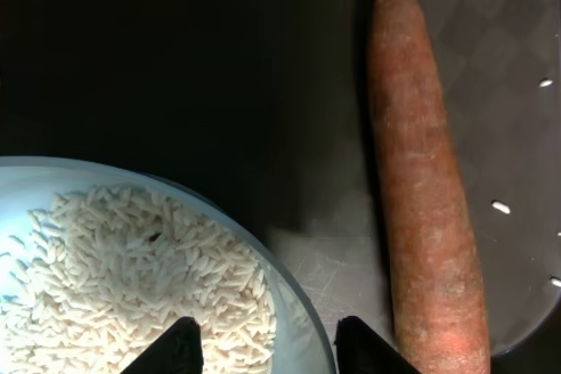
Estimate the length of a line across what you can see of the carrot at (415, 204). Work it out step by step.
Actual span: about 2.1 cm
Opposite edges: (385, 208), (465, 199)
Apparent span = sqrt((465 - 385)^2 + (208 - 199)^2) = 81 px
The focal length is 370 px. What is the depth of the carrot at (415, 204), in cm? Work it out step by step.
Distance from the camera = focal length * actual span / apparent span = 370 * 2.1 / 81 = 9.6 cm
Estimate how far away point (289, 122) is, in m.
0.11
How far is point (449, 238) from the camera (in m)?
0.10
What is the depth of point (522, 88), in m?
0.11
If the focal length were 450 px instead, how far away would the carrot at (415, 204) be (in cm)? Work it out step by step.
Distance from the camera = focal length * actual span / apparent span = 450 * 2.1 / 81 = 11.7 cm
